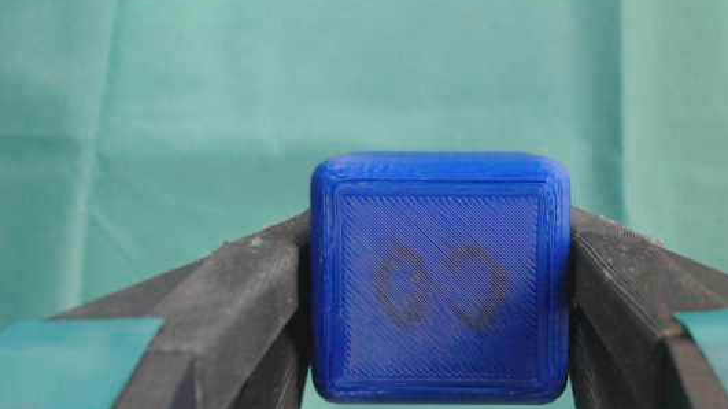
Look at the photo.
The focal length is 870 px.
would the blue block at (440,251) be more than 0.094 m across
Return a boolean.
False
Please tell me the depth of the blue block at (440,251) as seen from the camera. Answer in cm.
13.9 cm
